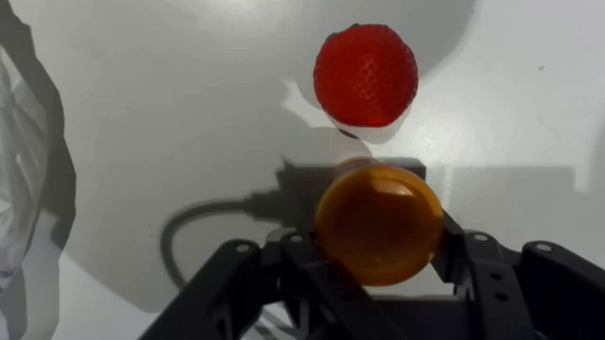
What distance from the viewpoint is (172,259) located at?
0.679 ft

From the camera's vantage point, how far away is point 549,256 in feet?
0.366

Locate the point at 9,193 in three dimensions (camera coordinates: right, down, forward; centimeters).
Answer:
(-14.2, 1.1, 16.7)

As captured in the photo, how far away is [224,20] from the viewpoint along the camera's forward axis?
172 millimetres

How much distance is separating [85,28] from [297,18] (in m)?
0.106

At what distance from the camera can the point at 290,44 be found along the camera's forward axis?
0.174m

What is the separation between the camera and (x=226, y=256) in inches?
4.40

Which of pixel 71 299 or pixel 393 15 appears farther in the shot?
pixel 71 299

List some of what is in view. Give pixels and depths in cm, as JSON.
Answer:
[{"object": "orange container", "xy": [378, 222], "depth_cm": 14.5}, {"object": "red toy strawberry", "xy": [366, 76], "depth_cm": 13.3}]

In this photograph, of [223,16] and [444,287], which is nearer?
[223,16]

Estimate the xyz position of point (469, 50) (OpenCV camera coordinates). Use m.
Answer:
(0.082, -0.060, 0.172)

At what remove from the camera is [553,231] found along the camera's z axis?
7.67 inches

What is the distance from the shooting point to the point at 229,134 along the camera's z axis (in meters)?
0.186

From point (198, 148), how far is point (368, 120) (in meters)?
0.097

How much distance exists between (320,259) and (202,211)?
10.8 cm

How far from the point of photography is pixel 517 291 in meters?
0.090

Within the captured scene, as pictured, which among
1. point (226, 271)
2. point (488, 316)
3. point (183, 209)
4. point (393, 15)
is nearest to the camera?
point (488, 316)

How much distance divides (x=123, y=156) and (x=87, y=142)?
0.79 inches
